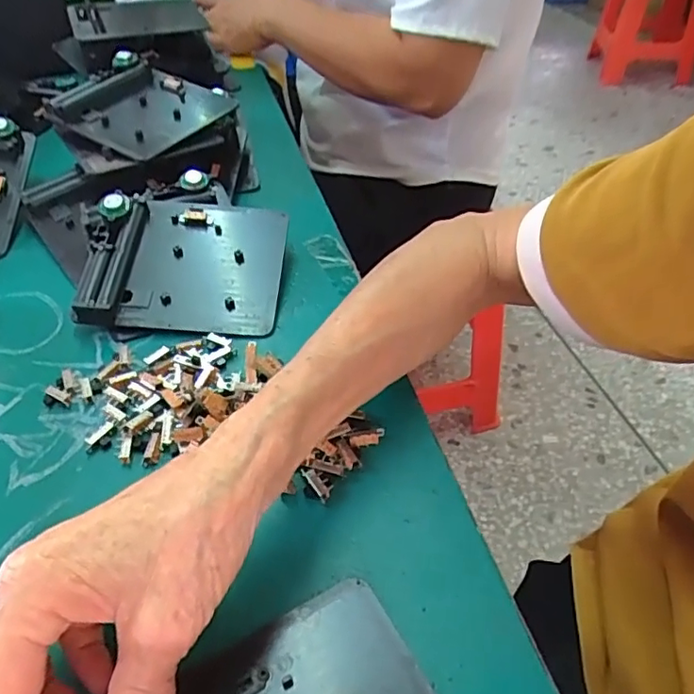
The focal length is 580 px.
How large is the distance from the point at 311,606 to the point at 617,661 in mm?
194

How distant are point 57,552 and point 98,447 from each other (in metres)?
0.136

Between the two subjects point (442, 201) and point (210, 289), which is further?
point (442, 201)

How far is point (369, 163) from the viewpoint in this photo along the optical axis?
794mm

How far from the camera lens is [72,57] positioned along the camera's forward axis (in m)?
0.608

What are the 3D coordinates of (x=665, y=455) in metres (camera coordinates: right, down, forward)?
(0.674, 0.231, 1.219)

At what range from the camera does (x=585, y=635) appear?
0.354m

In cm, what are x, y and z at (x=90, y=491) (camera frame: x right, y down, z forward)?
(-13.4, 7.6, 30.0)

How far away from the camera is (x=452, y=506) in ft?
0.965

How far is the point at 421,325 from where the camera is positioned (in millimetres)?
305

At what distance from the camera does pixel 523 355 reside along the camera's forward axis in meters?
1.408

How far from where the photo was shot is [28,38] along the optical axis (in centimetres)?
79.0

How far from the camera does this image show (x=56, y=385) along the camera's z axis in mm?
348

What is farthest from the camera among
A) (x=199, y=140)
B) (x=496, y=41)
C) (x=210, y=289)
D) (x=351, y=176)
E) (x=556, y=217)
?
(x=351, y=176)

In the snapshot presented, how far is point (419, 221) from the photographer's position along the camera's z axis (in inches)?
33.51

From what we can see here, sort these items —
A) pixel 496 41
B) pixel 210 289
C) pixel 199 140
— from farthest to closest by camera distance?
pixel 496 41
pixel 199 140
pixel 210 289

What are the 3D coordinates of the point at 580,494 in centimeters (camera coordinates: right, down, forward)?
(46.5, 29.4, 114.7)

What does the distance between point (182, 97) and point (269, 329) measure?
269 mm

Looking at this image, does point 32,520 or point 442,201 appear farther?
point 442,201

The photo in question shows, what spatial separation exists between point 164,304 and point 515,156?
1872 millimetres

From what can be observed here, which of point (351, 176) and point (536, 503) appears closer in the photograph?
point (351, 176)

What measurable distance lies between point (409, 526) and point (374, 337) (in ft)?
0.314
